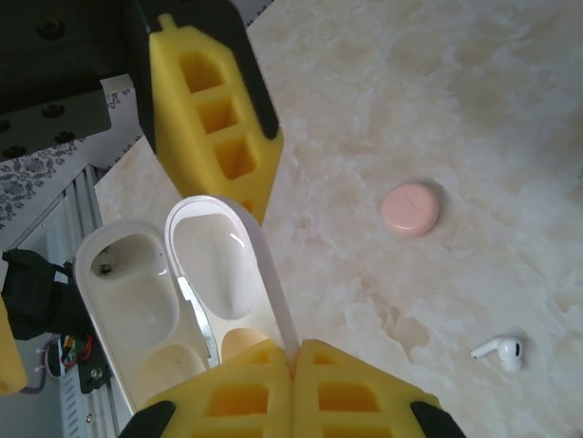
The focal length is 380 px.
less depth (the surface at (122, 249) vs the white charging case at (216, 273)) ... The white charging case at (216, 273).
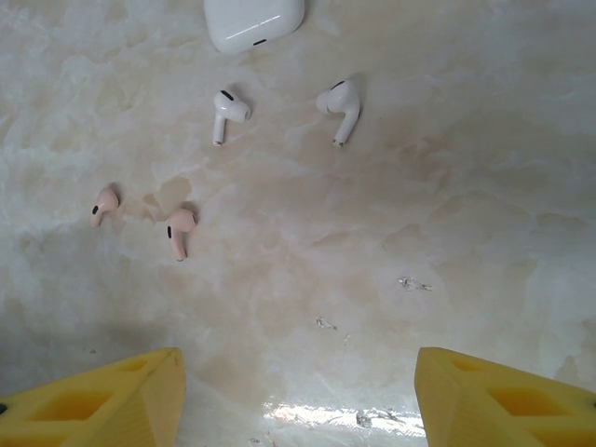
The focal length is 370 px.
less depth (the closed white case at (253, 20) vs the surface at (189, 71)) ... The closed white case at (253, 20).
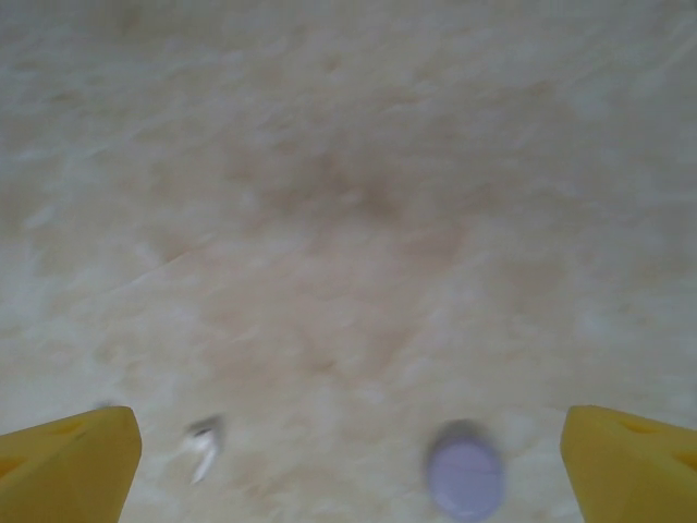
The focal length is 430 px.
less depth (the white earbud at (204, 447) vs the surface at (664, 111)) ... The white earbud at (204, 447).
